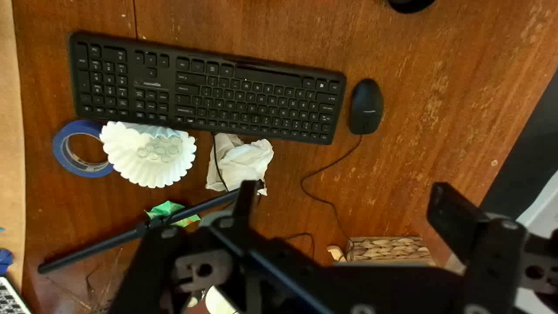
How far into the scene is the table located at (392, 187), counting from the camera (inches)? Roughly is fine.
29in
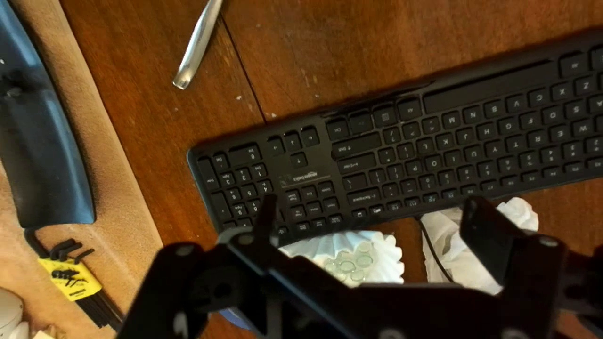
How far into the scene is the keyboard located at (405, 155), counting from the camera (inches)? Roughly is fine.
14in
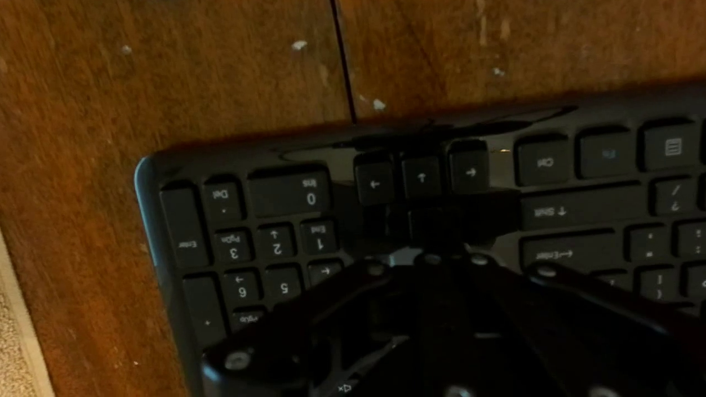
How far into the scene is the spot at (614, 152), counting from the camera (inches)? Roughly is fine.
6in
